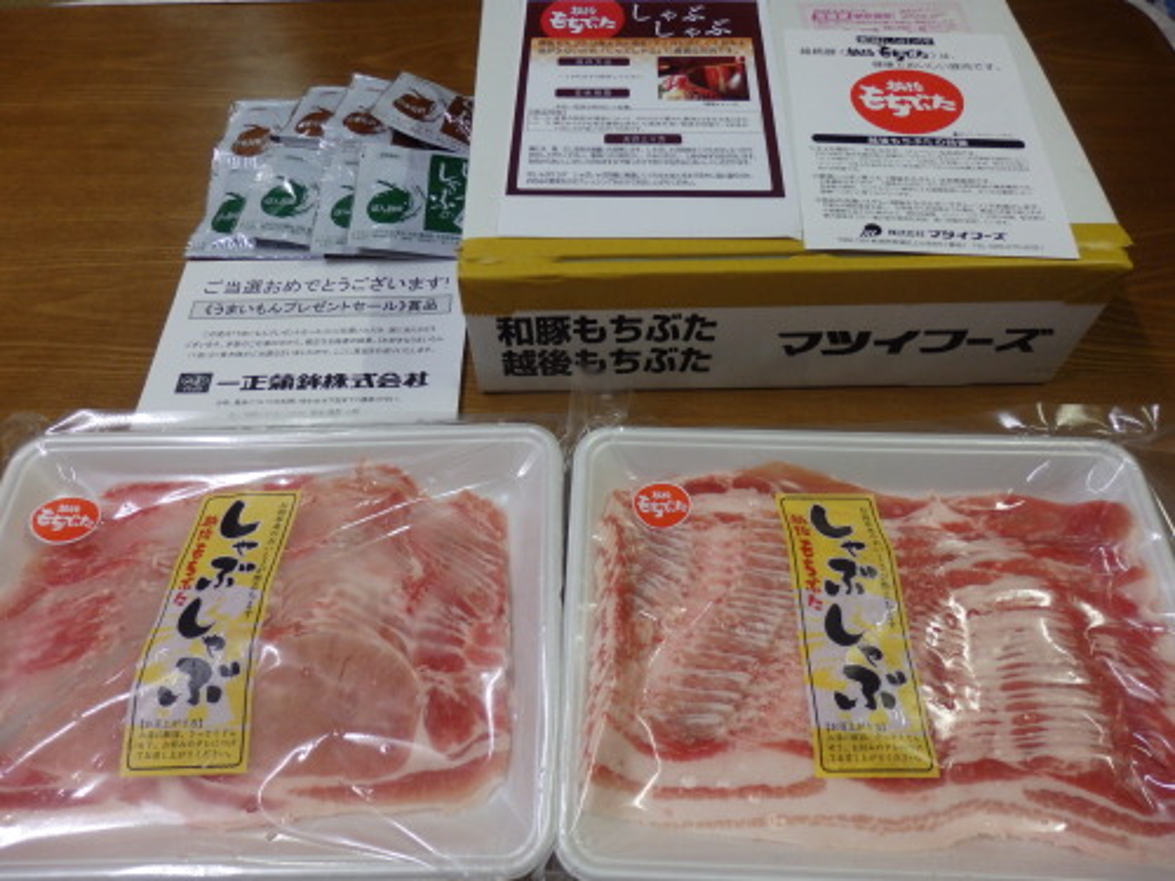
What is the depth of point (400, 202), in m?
0.53
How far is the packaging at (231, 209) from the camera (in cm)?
54.7
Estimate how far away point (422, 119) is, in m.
0.56
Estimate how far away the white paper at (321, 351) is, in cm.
49.9
